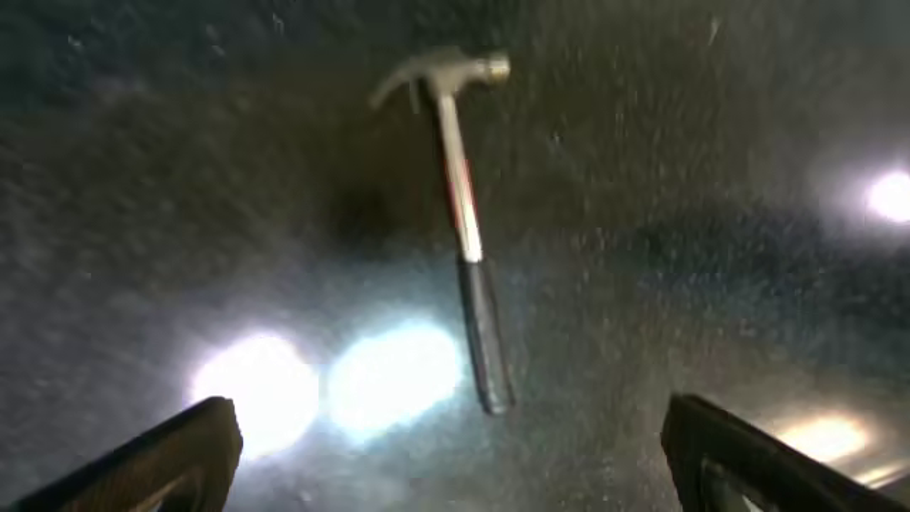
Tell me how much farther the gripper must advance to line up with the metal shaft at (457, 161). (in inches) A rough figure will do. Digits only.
6
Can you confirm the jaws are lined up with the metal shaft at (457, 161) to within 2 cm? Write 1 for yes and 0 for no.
1
